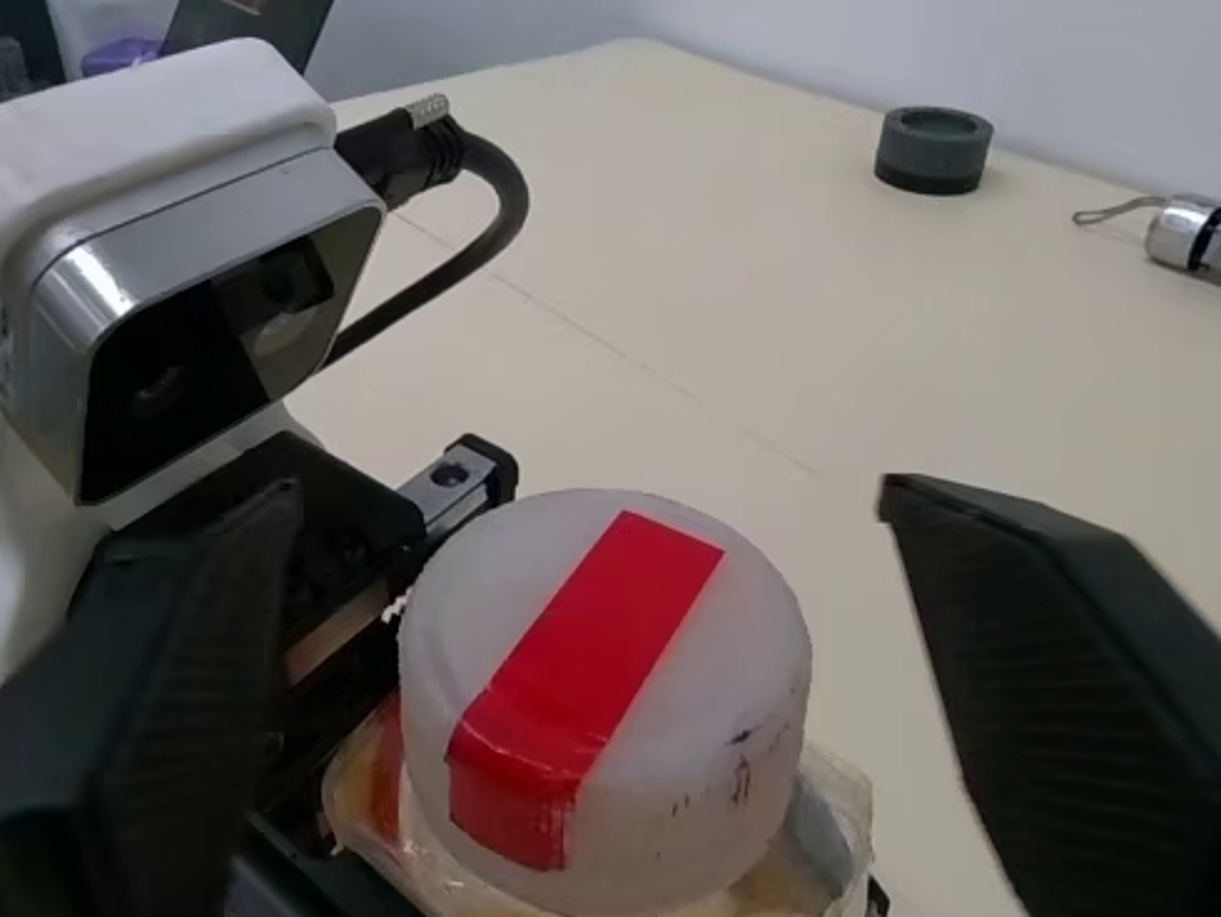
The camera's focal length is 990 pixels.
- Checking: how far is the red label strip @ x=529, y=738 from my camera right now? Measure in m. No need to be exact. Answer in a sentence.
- In camera coordinates, the red label strip @ x=529, y=738 has a depth of 0.09m.
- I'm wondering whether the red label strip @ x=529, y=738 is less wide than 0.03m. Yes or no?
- yes
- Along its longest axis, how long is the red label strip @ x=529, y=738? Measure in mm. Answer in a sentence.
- End to end, the red label strip @ x=529, y=738 spans about 38mm.
